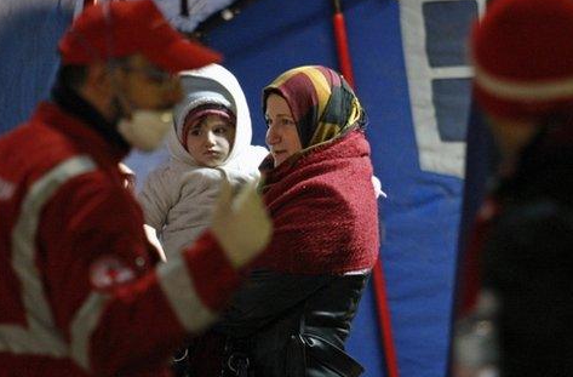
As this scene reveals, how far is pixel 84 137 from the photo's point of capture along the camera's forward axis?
509 cm

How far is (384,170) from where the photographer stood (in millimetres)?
10686

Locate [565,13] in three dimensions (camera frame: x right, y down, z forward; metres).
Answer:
(0.41, -0.26, 4.29)

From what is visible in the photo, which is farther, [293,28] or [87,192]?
[293,28]

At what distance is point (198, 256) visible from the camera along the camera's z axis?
4697 millimetres

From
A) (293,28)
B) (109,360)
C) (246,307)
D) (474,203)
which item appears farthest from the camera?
(293,28)

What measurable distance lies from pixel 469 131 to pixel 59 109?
4.37 ft

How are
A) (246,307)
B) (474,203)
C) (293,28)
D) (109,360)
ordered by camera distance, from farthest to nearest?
(293,28)
(246,307)
(474,203)
(109,360)

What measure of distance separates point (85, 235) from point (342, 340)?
9.81 ft

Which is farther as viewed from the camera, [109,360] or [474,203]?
[474,203]

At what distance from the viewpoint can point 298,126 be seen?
7.91 m

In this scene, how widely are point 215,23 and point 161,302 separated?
596cm

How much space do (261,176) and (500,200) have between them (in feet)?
12.1

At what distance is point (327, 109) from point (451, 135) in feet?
8.78

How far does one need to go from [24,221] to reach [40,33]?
2.76m

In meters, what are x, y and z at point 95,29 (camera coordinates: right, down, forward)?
(-0.34, -0.28, 5.10)

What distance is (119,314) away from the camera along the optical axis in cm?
471

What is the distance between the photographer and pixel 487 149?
610cm

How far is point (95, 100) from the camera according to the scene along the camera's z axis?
5.14m

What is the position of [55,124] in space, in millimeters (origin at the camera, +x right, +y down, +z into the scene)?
(-410, -114, 5144)

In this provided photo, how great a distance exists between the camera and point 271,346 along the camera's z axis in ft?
24.6

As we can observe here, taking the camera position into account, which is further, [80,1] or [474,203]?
[80,1]

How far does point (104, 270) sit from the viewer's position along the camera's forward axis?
4.75 metres
